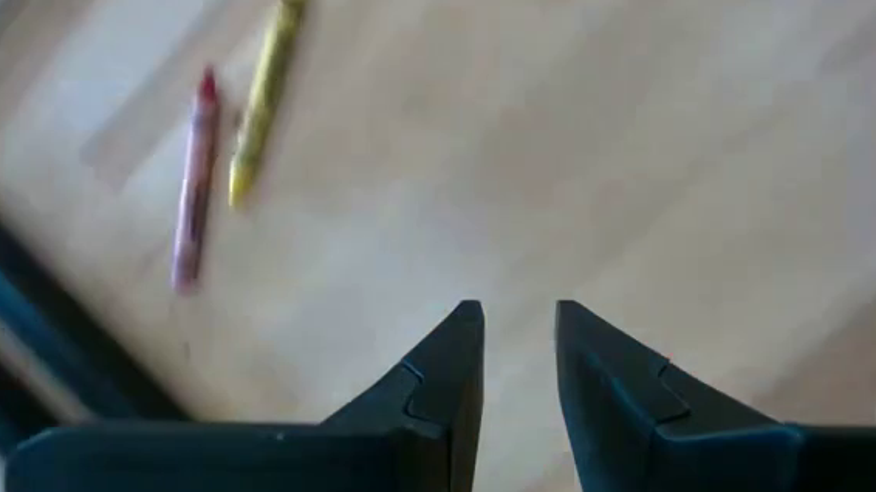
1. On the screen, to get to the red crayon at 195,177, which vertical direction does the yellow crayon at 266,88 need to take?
Down.
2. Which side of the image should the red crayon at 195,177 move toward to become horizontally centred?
Right.
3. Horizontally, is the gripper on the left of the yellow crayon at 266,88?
Nope.
